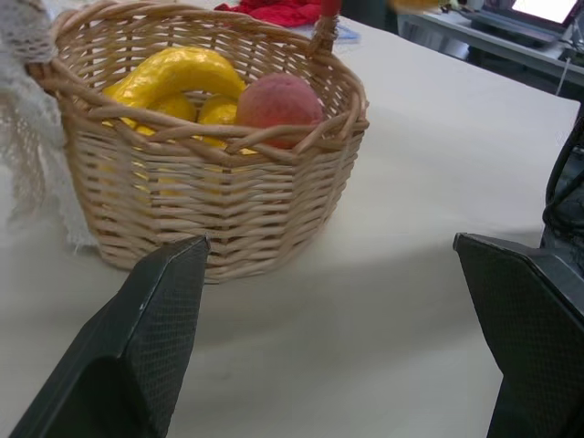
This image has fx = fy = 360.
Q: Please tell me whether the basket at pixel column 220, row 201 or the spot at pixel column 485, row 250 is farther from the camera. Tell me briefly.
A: The basket at pixel column 220, row 201 is deeper.
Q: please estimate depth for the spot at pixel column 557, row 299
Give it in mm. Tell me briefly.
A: The spot at pixel column 557, row 299 sits about 63 mm away.
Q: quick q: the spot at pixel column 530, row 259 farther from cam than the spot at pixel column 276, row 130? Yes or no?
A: no
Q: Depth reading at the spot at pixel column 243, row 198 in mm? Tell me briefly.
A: About 169 mm from the camera.
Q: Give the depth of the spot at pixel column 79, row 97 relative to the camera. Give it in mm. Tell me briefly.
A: 143 mm or so.
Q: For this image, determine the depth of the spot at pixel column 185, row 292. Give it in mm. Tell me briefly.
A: Roughly 82 mm.
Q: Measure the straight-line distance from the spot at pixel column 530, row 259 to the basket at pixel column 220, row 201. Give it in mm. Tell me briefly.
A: Somewhere around 124 mm.
